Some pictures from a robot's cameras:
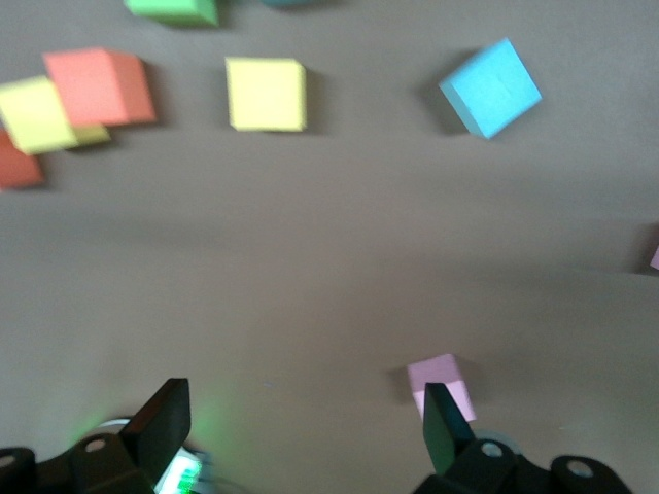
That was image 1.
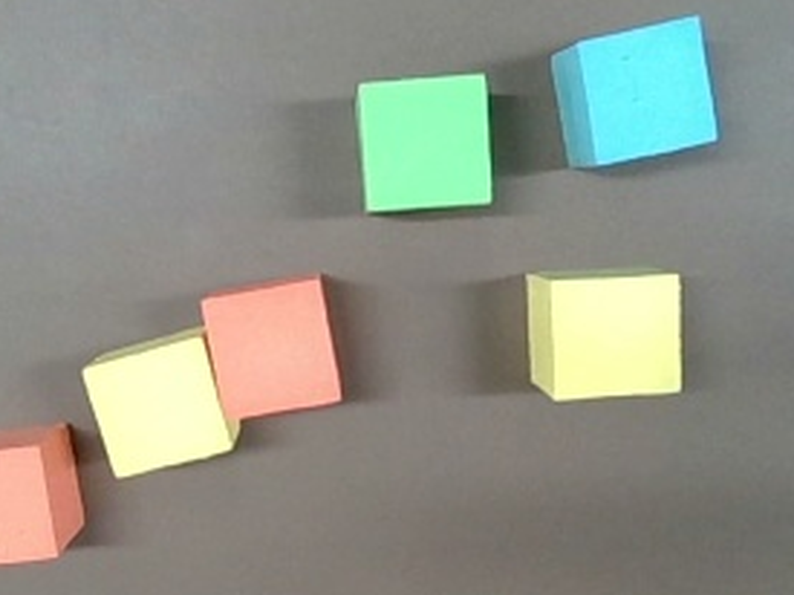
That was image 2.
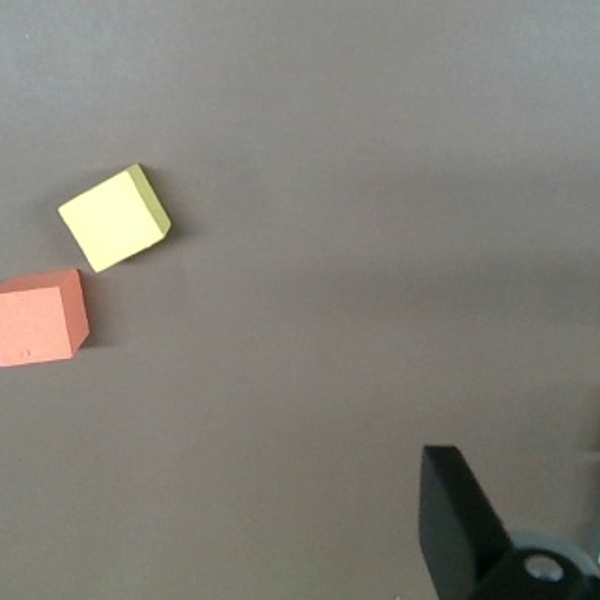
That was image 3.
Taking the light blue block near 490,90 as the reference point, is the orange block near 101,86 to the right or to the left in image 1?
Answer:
left
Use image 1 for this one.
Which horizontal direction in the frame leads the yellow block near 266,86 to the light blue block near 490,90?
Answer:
right
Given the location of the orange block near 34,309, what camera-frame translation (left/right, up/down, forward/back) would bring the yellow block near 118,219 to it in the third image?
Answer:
left 0.068m, then down 0.070m, then forward 0.009m
